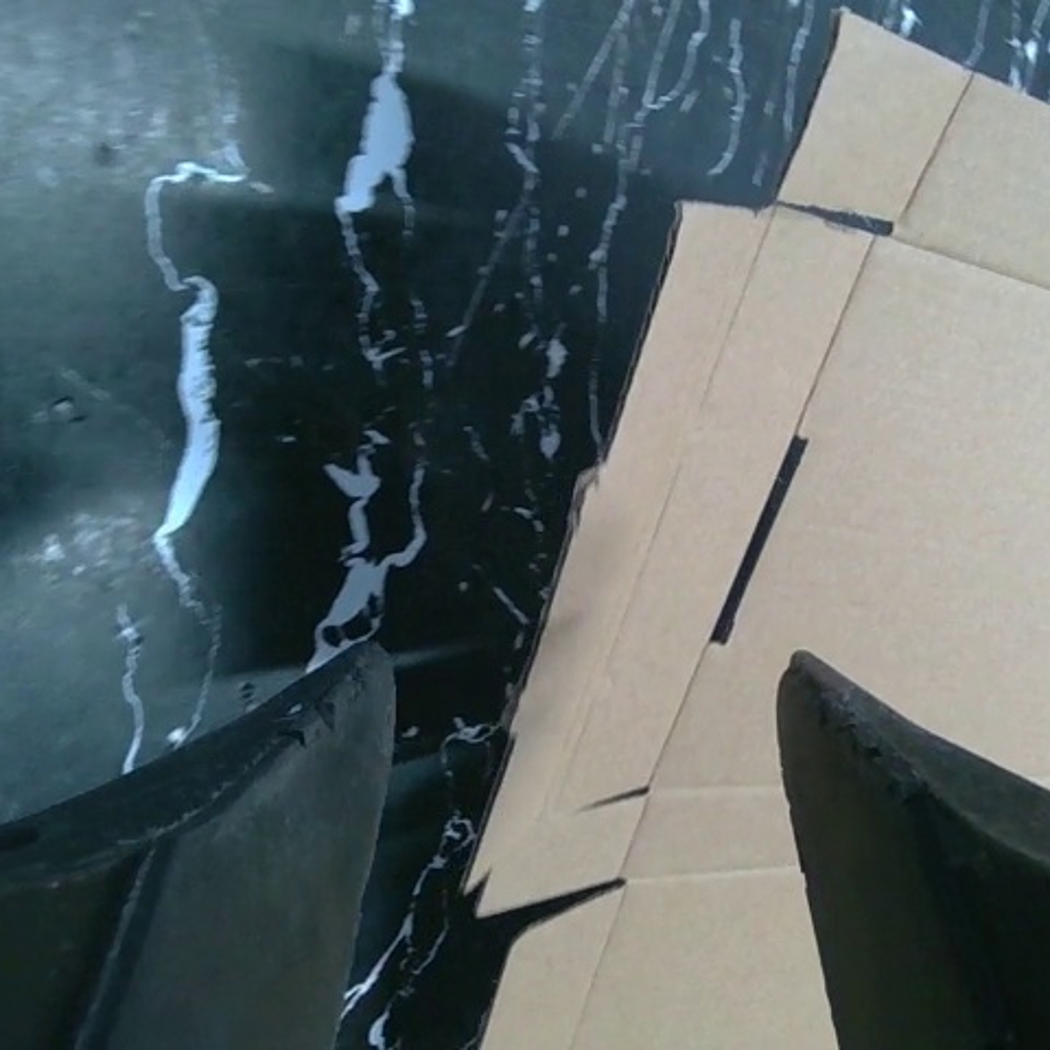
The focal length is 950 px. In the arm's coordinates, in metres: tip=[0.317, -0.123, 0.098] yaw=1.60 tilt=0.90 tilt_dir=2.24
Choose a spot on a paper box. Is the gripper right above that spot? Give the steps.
Paper box: pixel (1042, 438)
Going straight down, the gripper lands at: (309, 512)
Gap right in the image ≈ 0.126 m
Gap up in the image ≈ 0.011 m
Image right, in the arm's axes = (cos(yaw), sin(yaw)) = (cos(1.60), sin(1.60)) = (-0.029, 1.000)
Image up, in the arm's axes = (-sin(yaw), cos(yaw)) = (-1.000, -0.029)
Move = gap right * image right + gap up * image up = 0.126 * (-0.029, 1.000) + 0.011 * (-1.000, -0.029) = (-0.015, 0.126) m
Goal = tip + move = (0.317, -0.123) + (-0.015, 0.126) = (0.302, 0.003) m
Distance to move = sqrt((-0.015)^2 + 0.126^2) = 0.127 m
Lined up (within 0.02 m)? 0.127 >= 0.02, so no
